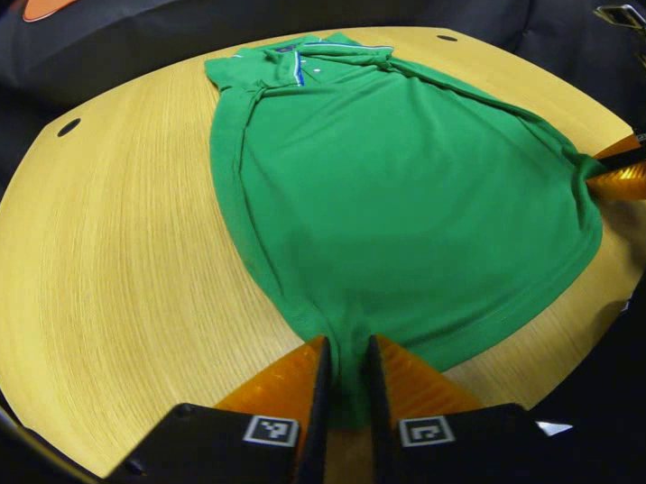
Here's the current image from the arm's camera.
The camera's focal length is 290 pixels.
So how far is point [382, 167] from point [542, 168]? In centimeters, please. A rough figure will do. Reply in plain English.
A string stretched from point [382, 167] to point [542, 168] would measure 15 cm.

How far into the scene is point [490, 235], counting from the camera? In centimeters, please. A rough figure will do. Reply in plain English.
The picture puts point [490, 235] at a depth of 16 cm.

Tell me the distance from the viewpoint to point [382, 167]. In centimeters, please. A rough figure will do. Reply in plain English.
From the viewpoint of this photo, point [382, 167] is 20 cm away.

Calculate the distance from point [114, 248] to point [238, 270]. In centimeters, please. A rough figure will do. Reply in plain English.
The distance from point [114, 248] to point [238, 270] is 11 cm.

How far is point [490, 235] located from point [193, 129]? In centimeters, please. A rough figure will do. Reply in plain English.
The 3D distance between point [490, 235] and point [193, 129] comes to 29 cm.

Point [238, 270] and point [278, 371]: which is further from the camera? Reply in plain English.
Of point [238, 270] and point [278, 371], the more distant from the viewpoint is point [238, 270].

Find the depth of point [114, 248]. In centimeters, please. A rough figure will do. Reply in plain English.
Judging by eye, point [114, 248] is 18 cm from the camera.

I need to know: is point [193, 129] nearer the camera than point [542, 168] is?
Nope

